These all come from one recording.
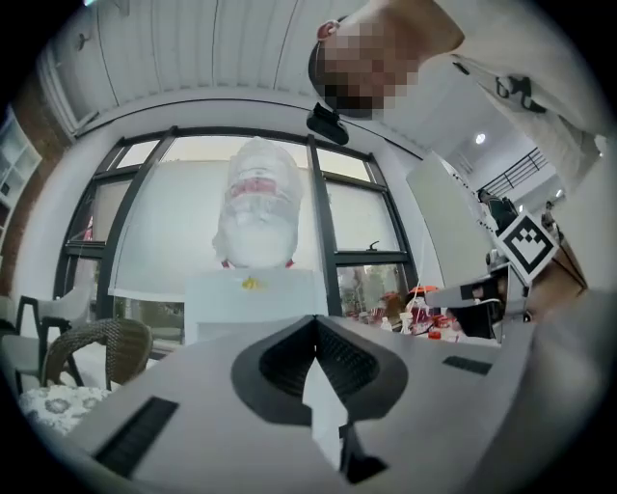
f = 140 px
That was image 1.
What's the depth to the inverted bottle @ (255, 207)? approximately 375 mm
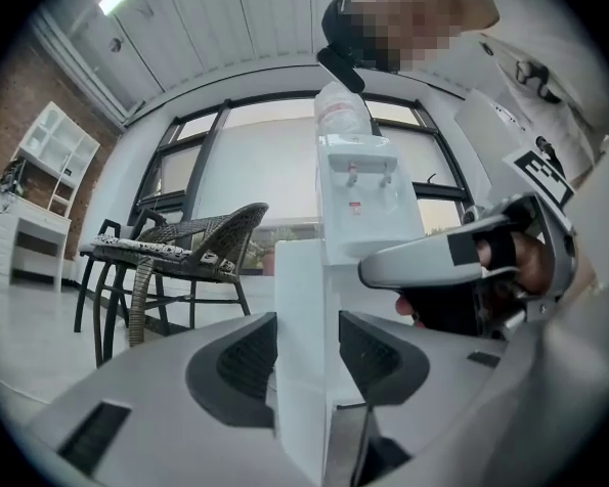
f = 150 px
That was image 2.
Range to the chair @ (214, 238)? approximately 286 mm
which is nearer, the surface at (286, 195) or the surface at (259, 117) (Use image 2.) the surface at (286, 195)
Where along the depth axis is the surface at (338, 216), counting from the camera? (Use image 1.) approximately 1250 mm
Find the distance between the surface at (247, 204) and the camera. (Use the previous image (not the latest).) approximately 372 mm
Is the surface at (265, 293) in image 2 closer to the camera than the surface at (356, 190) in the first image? yep
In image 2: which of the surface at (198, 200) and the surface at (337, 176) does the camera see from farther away the surface at (198, 200)
